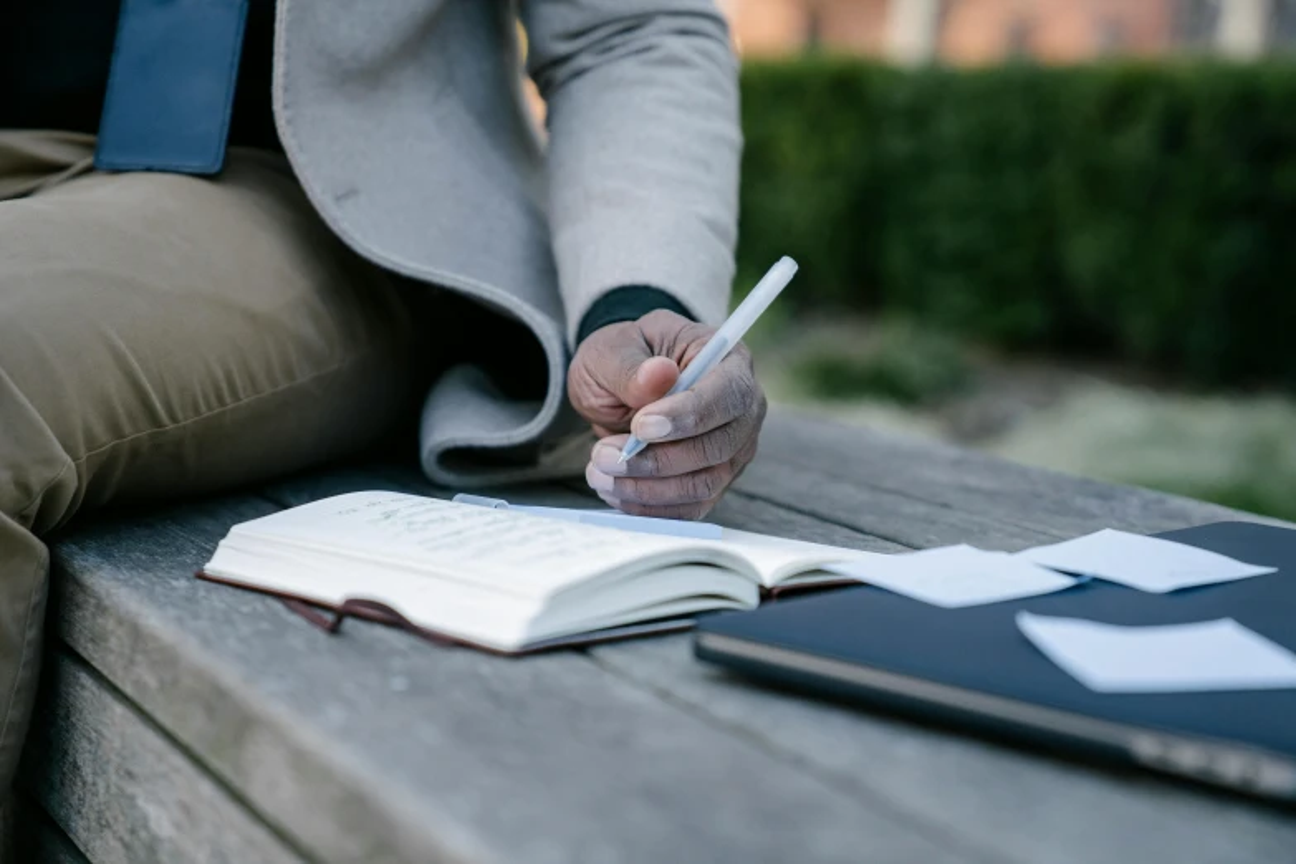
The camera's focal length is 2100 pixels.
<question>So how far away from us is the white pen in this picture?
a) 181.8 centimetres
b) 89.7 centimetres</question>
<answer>b)</answer>
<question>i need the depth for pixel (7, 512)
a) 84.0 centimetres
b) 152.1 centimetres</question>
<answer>a)</answer>
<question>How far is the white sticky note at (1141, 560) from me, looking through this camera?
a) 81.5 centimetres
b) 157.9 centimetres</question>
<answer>a)</answer>
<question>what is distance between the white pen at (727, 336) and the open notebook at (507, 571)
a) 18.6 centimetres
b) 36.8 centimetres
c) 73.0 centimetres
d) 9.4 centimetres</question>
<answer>a)</answer>
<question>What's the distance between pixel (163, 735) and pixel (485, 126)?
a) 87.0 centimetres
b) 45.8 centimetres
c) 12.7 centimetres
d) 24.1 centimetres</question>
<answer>b)</answer>
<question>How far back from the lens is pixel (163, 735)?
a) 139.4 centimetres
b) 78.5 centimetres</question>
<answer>b)</answer>
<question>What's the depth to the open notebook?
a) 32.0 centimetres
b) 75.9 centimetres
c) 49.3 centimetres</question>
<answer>b)</answer>
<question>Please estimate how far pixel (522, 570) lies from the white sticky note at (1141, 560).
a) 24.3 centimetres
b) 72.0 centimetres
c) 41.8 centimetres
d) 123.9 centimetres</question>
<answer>a)</answer>
